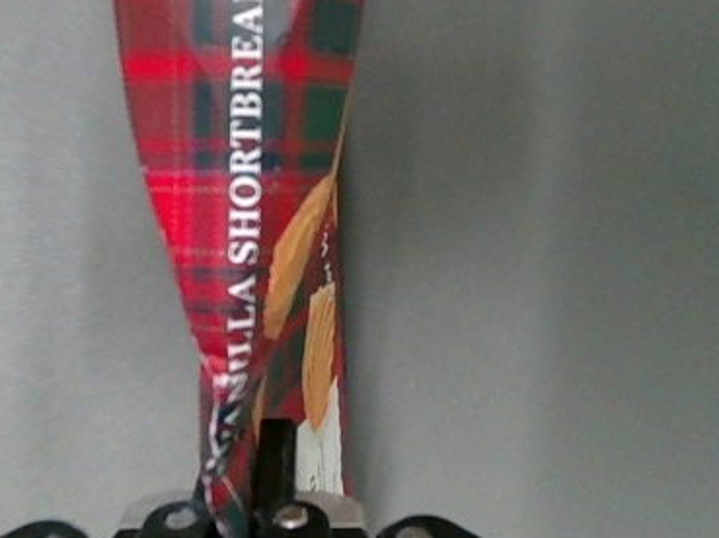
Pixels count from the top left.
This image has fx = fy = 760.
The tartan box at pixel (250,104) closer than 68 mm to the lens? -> No.
